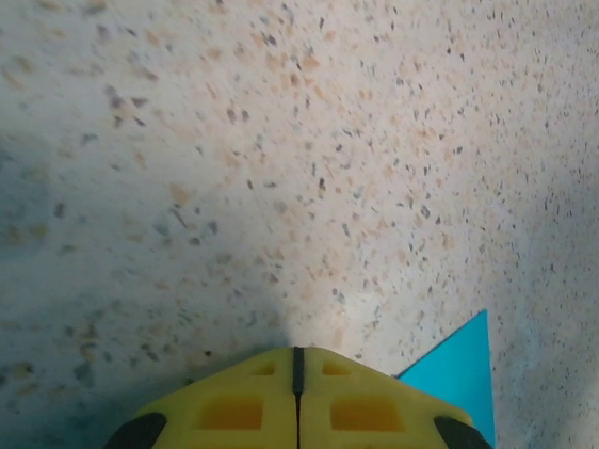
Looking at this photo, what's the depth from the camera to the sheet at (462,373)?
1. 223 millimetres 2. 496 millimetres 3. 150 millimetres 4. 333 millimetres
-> 3
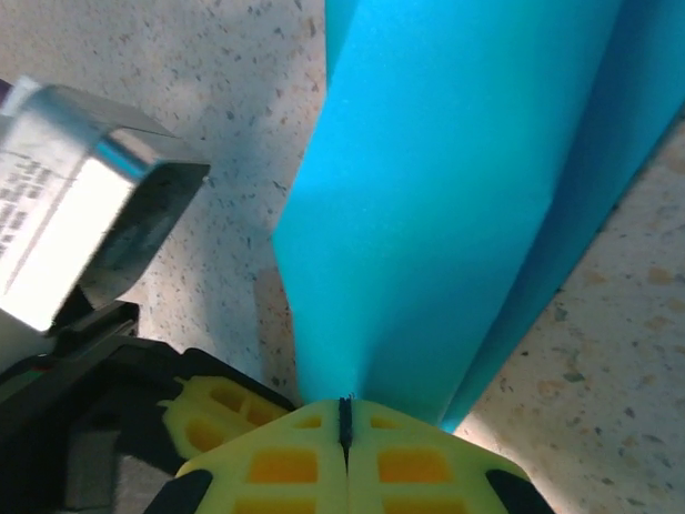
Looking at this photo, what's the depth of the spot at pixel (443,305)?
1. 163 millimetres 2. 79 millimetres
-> 2
